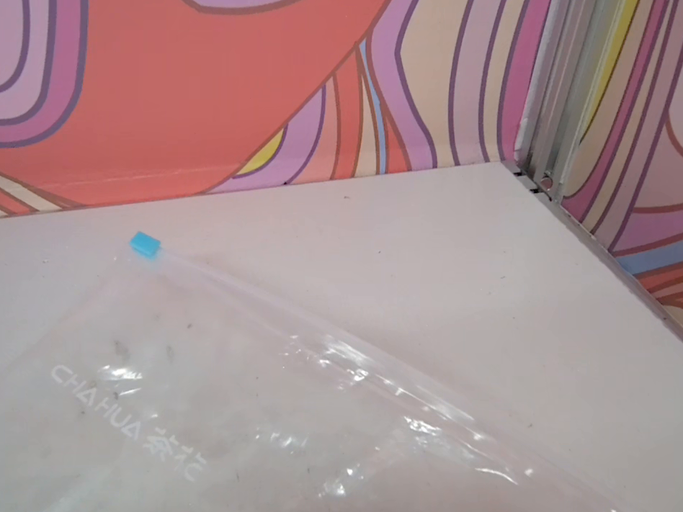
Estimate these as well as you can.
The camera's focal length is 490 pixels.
Q: Can you measure the zipper seen at (333, 333) to the zip-top bag seen at (258, 490), in centimetres?
A: 9.6 cm.
Q: how far between pixel (84, 163) and pixel (643, 427)
In centimetres, please.
A: 41.5 cm.
Q: Which is nearer in depth, the zipper seen at (333, 333) or pixel (158, 258)?
A: The zipper seen at (333, 333).
Q: Which would the camera see as farther away: pixel (84, 163) or the zip-top bag seen at (258, 490)?
A: Pixel (84, 163).
Q: What's the depth to pixel (31, 241), in centimetres?
A: 33.7 cm.
Q: Does pixel (587, 56) or pixel (643, 427) sit farther from the camera?
A: Pixel (587, 56).
